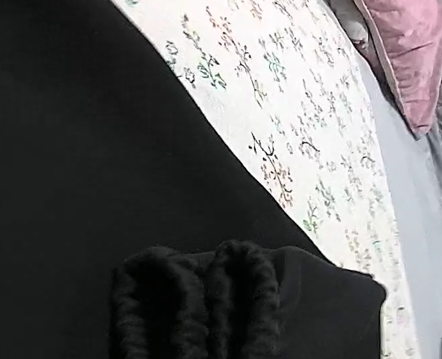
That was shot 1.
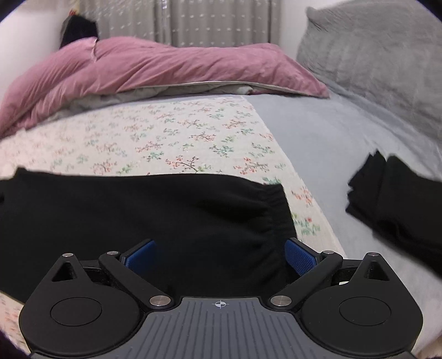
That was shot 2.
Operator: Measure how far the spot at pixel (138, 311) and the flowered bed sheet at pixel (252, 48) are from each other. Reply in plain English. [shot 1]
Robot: Around 28.3 cm.
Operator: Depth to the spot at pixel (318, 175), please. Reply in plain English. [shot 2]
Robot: It's about 31.9 cm away.
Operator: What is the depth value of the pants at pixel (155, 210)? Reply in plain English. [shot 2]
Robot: Around 23.3 cm.
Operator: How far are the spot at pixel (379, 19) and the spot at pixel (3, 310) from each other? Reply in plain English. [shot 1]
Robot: Looks like 82.6 cm.
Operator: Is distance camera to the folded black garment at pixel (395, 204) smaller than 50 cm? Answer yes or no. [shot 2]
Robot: yes
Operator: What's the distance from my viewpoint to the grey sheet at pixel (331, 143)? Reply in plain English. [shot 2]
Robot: Roughly 41.5 cm from the viewpoint.
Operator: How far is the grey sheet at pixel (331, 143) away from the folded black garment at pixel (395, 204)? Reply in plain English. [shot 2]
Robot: Estimated: 24.1 cm.
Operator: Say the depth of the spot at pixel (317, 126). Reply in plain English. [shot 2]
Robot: I'd estimate 49.2 cm.
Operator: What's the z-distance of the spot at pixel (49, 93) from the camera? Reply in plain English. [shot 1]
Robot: About 16.2 cm from the camera.
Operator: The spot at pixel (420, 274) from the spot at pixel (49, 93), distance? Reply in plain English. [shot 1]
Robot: Looks like 62.6 cm.
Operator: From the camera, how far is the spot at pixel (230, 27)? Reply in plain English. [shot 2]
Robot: That's 177.4 cm.
